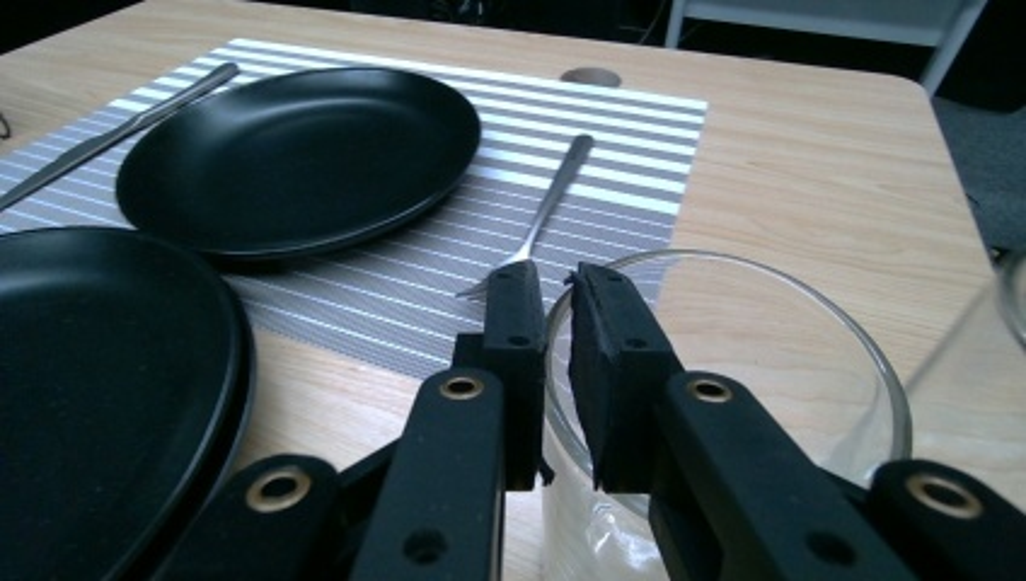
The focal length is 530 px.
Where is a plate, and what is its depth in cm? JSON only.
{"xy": [315, 156], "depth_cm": 33.7}
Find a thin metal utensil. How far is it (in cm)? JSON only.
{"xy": [581, 141], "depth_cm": 34.9}
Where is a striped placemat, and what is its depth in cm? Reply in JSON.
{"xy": [361, 301], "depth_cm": 25.7}
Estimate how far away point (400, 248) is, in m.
0.284
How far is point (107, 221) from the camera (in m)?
0.309
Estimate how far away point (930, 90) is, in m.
1.454
